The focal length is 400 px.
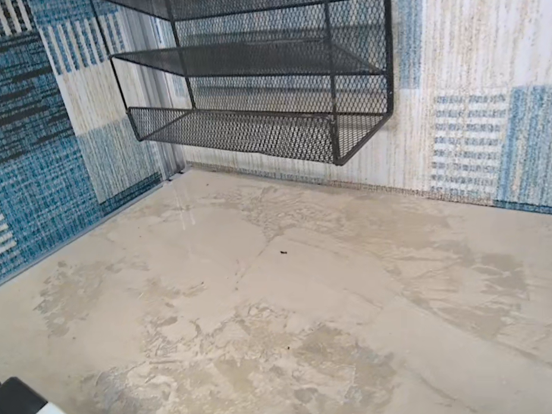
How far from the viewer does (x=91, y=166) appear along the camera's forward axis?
61.6 centimetres

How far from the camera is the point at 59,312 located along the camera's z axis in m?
0.38

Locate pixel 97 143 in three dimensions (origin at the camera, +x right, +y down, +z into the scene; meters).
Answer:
(-0.291, -0.095, 0.619)

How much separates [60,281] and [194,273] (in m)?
0.16

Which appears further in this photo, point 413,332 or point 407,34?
point 407,34

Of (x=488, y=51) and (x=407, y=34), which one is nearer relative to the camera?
(x=488, y=51)

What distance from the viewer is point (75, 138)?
0.59 m

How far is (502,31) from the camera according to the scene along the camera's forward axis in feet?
1.36

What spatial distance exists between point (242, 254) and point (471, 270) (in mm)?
207

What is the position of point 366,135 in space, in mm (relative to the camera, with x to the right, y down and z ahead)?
(87, -66, 428)

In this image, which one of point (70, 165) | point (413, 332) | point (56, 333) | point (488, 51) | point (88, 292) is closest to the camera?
point (413, 332)

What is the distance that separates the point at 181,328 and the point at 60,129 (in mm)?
392

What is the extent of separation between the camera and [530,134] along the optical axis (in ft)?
1.42

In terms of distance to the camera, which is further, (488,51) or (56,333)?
(488,51)

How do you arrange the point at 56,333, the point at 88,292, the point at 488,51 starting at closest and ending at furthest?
the point at 56,333, the point at 88,292, the point at 488,51

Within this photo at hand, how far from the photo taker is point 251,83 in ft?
1.92

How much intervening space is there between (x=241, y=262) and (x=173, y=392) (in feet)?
0.51

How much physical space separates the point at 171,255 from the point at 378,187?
27.5cm

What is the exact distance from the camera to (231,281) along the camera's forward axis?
385 millimetres

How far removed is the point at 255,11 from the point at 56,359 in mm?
417

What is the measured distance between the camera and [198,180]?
0.62 meters

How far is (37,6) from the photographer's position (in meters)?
0.52

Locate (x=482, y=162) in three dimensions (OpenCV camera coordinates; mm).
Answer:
(213, -42, 463)
